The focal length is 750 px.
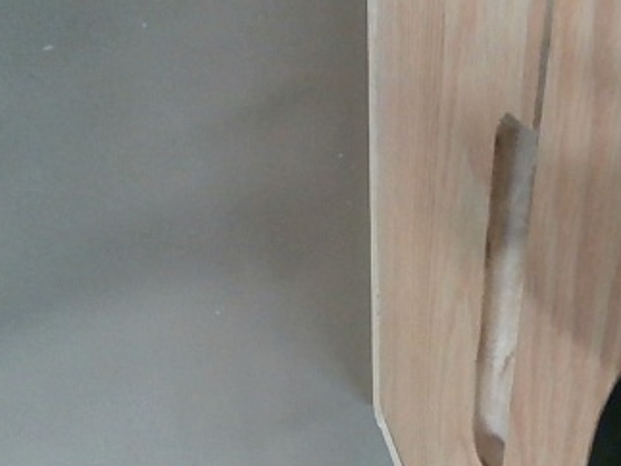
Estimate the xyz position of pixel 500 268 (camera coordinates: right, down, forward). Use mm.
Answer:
(56, 10, 213)

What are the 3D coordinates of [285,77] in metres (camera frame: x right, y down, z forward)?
(-0.010, -0.065, 0.327)

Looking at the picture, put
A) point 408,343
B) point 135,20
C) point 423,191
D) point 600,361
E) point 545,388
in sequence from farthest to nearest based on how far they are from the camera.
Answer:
1. point 408,343
2. point 135,20
3. point 423,191
4. point 545,388
5. point 600,361

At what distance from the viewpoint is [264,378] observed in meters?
0.397

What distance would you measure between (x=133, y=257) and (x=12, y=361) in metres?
0.077

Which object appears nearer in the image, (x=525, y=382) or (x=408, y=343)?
(x=525, y=382)

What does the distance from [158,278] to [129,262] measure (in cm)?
1.5

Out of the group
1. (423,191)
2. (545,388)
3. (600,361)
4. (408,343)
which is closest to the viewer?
(600,361)

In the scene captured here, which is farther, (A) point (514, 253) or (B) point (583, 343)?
(A) point (514, 253)

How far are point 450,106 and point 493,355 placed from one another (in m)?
0.080

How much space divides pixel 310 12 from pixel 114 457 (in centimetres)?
24.8

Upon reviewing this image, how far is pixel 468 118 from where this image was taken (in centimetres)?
22.3

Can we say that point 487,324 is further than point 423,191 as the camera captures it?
No

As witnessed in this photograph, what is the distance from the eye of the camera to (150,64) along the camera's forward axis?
0.315 metres

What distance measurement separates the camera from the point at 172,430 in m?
0.401

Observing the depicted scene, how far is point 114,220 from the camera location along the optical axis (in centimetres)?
34.3

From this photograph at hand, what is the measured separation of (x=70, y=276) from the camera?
35.1 cm

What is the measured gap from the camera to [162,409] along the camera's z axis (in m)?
0.394

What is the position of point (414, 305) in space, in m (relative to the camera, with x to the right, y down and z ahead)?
(0.044, 0.030, 0.309)

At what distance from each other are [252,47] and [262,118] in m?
0.031

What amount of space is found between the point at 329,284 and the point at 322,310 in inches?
0.63

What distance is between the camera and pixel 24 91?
312 millimetres

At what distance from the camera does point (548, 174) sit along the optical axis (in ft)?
0.574
